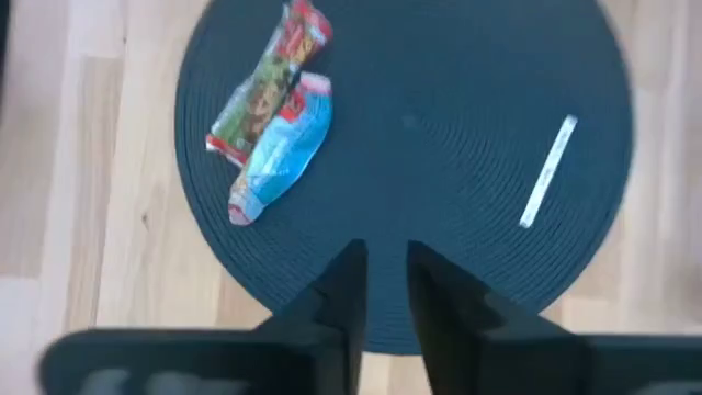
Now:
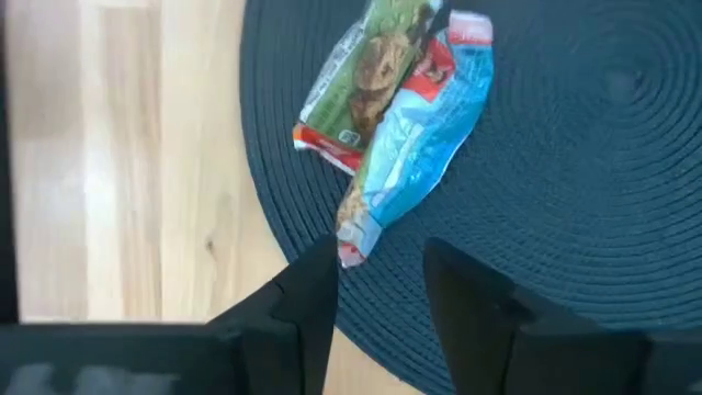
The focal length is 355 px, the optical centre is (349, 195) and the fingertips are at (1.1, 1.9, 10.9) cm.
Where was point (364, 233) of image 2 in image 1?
[247, 202]
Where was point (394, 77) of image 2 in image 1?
[270, 108]
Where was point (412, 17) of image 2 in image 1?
[279, 74]
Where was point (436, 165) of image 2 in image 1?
[298, 163]
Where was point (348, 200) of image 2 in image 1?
[237, 180]
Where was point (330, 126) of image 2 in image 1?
[230, 136]
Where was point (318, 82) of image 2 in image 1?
[224, 109]
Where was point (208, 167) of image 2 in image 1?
[148, 163]
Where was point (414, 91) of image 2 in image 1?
[282, 117]
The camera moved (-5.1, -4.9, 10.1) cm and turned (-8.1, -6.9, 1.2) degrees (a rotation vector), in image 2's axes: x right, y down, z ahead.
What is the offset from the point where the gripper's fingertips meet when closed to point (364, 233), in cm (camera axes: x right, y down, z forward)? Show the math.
Same point in image 1: (247, 202)
Lens distortion: small
Corrected for the turn = (247, 202) rotated by (8.1, 6.9, -1.2) degrees = (291, 154)
Parallax in y = 154 − 233 = -79 px
Pixels from centre = 154 − 195 = -41 px
Depth = (focal length × move down − pixels from centre × move ahead) / parallax = (355 × (-4.9) − (-41) × 10.1) / (-79) = (-1739.5 − (-414.1)) / (-79) = -1325.4 / (-79) = 16.8 cm
Right of the camera = (x − centre x) × depth / focal length = (364 − 349) × 16.8 / 355 = 0.7 cm
Down from the camera = (y − centre y) × depth / focal length = (233 − 195) × 16.8 / 355 = 1.8 cm
Offset = (right, down, depth) − fingertips = (0.7, 1.8, 16.8) − (1.1, 1.9, 10.9) = (-0.4, -0.1, 5.9) cm
Between the fingers? no
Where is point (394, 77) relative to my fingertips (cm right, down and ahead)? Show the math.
Same point in image 1: (270, 108)
Lens distortion: small
Corrected for the turn = (270, 108) rotated by (8.1, 6.9, -1.2) degrees = (309, 56)
Parallax in x = 309 − 394 = -85 px
Pixels from centre = 309 − 349 = -40 px
Depth = (focal length × move right − pixels from centre × move ahead) / parallax = (355 × (-5.1) − (-40) × 10.1) / (-85) = (-1810.5 − (-404)) / (-85) = -1406.5 / (-85) = 16.5 cm
Right of the camera = (x − centre x) × depth / focal length = (394 − 349) × 16.5 / 355 = 2.1 cm
Down from the camera = (y − centre y) × depth / focal length = (77 − 195) × 16.5 / 355 = -5.5 cm
Offset = (right, down, depth) − fingertips = (2.1, -5.5, 16.5) − (1.1, 1.9, 10.9) = (1.0, -7.4, 5.6) cm
Between the fingers? no
